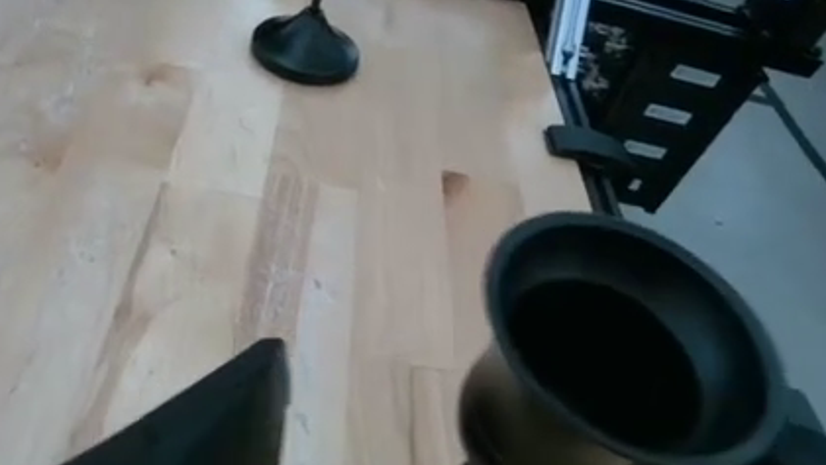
**Question:** Does the cup @ (754, 456) lie closer than 8.6cm to the tips of the claw? (Y/N)
**Answer:** Y

